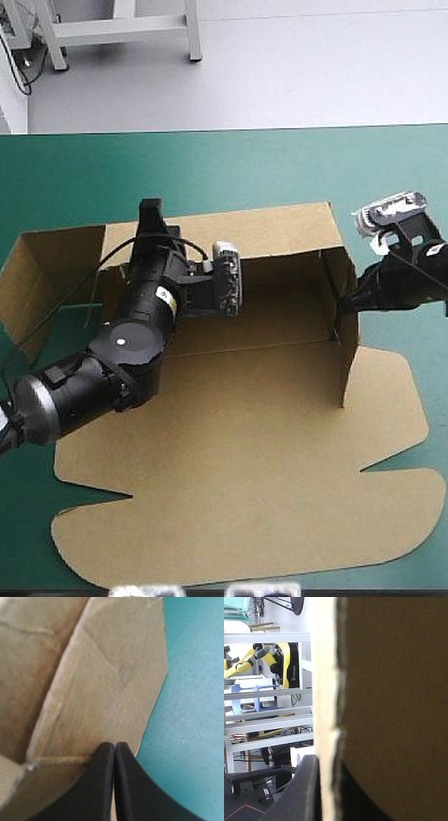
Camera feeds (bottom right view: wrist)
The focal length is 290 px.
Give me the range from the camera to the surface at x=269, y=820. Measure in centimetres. about 7.2 centimetres
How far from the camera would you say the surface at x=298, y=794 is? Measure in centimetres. about 8.6 centimetres
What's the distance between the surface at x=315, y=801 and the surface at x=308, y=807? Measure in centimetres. about 0.7 centimetres
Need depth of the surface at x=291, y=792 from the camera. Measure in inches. about 3.4 inches
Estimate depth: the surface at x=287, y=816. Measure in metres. about 0.074 metres
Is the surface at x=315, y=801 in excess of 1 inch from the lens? yes
